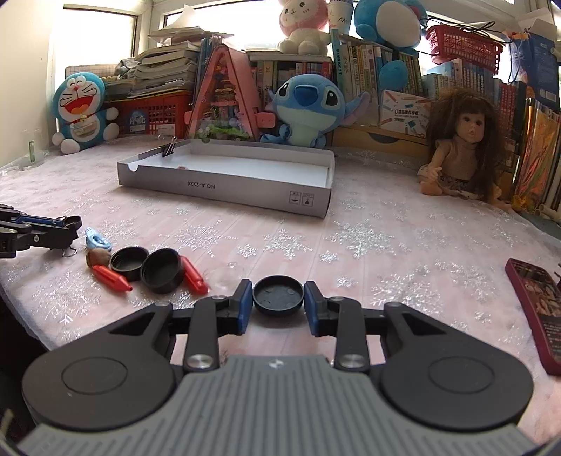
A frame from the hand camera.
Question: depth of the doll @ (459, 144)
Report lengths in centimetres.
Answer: Measured from the camera, the doll @ (459, 144) is 40.8 cm away.

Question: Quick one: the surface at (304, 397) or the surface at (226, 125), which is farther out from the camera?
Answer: Of the surface at (226, 125) and the surface at (304, 397), the camera is farther from the surface at (226, 125).

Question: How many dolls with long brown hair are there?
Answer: Just one

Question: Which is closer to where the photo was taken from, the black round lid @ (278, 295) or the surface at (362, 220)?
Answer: Weighing the black round lid @ (278, 295) against the surface at (362, 220) for camera distance, the nearer is the black round lid @ (278, 295).

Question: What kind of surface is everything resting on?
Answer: It is a table with a pale pinkish covering that has a floral pattern.

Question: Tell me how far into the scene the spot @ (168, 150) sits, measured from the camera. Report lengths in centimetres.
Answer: The spot @ (168, 150) is at a depth of 44.1 cm.

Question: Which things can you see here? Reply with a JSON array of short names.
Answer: ["black round lids", "white tray", "brown-haired doll", "blue plush toys", "books", "red baskets", "stack of papers", "black robot gripper"]

